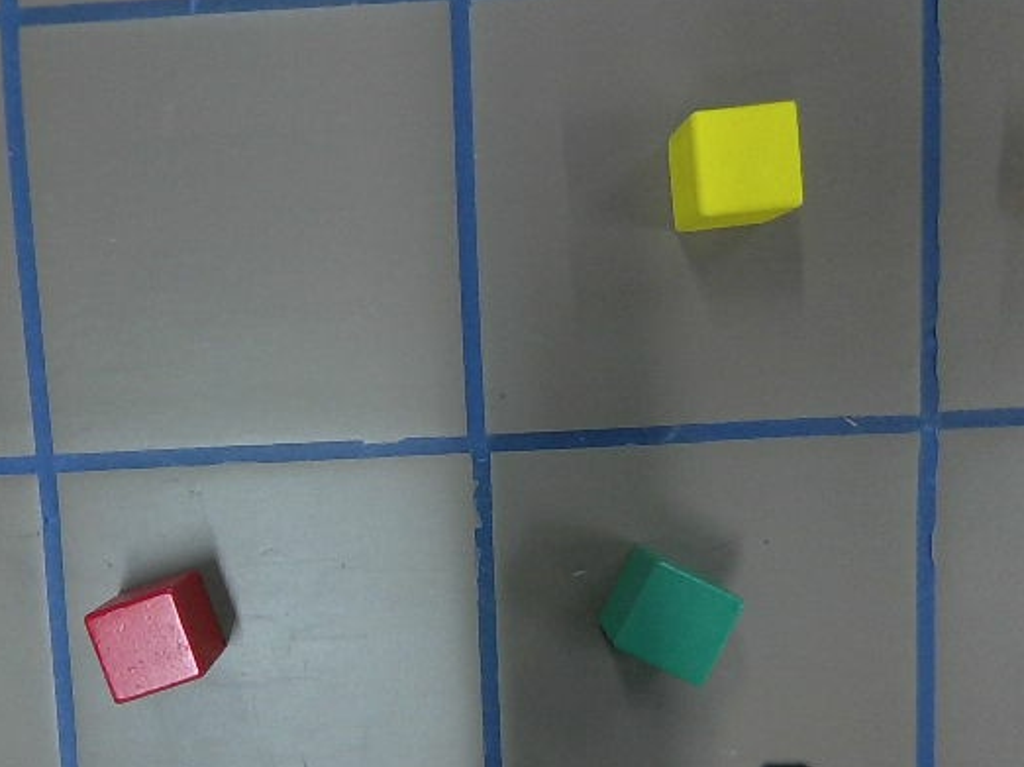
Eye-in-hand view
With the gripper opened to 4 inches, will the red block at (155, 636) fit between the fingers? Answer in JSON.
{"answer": true}
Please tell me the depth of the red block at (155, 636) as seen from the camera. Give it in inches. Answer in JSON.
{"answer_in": 17.7}
